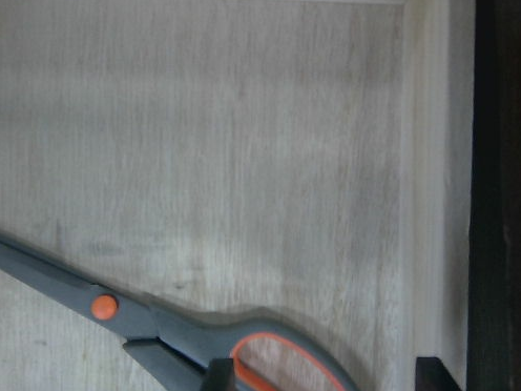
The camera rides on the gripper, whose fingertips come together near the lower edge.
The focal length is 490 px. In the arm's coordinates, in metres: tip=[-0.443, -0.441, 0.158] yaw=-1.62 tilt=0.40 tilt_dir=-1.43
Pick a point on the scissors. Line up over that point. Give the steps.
Scissors: at (172, 344)
Spot straight below the gripper: (270, 341)
Gap right in the picture ≈ -0.039 m
Gap up in the picture ≈ 0.001 m
Picture right, in the arm's axes = (cos(yaw), sin(yaw)) = (cos(-1.62), sin(-1.62)) = (-0.049, -0.999)
Picture up, in the arm's axes = (-sin(yaw), cos(yaw)) = (0.999, -0.049)
Move = gap right × picture right + gap up × picture up = -0.039 × (-0.049, -0.999) + 0.001 × (0.999, -0.049) = (0.003, 0.039) m
Target = tip + move = (-0.443, -0.441) + (0.003, 0.039) = (-0.440, -0.402) m
Distance to move = √(0.003² + 0.039²) = 0.039 m
Lined up already (within 0.02 m)? 0.039 ≥ 0.02, so no
